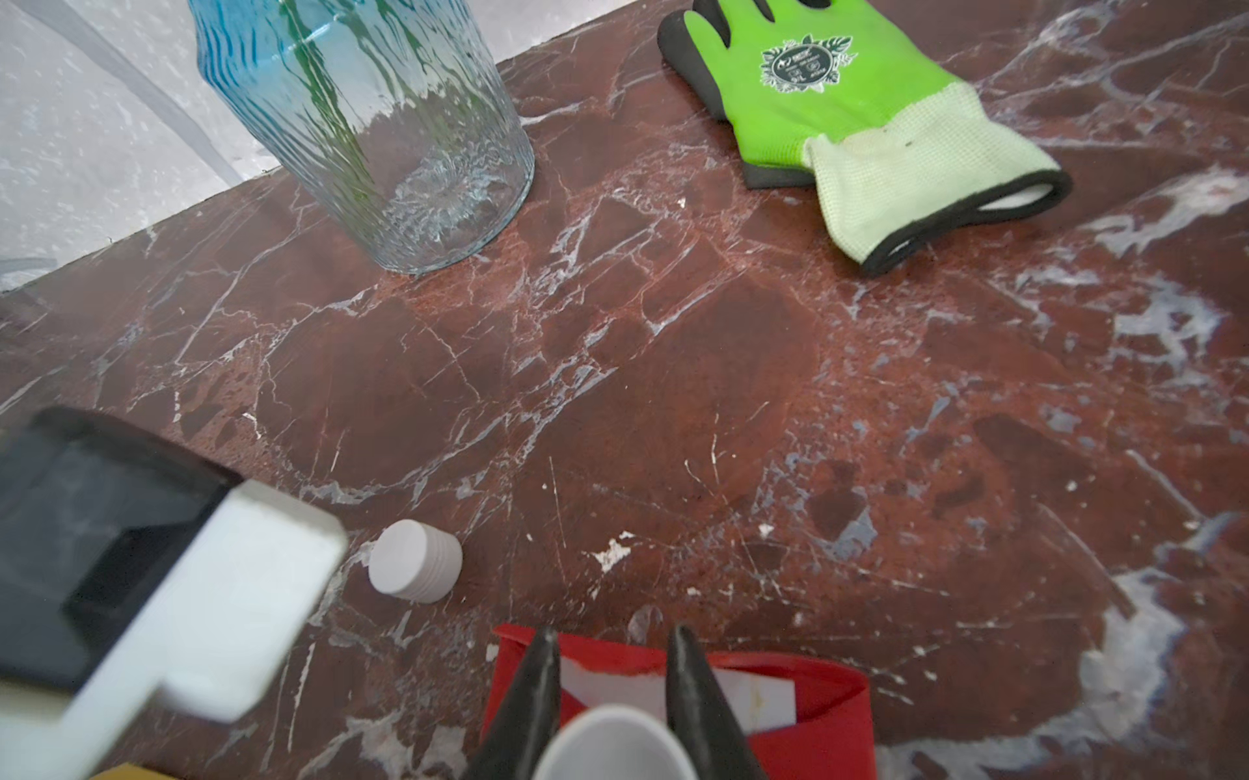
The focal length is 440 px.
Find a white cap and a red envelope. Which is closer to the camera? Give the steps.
White cap: at (418, 556), depth ≈ 15.0 cm
Red envelope: at (821, 749), depth ≈ 11.1 cm
Comparison: 11.1 < 15.0
Closer: red envelope
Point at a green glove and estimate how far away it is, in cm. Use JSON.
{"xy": [839, 104], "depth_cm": 21.0}
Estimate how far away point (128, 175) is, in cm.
43.4
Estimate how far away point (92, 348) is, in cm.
34.7
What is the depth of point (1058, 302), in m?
0.150
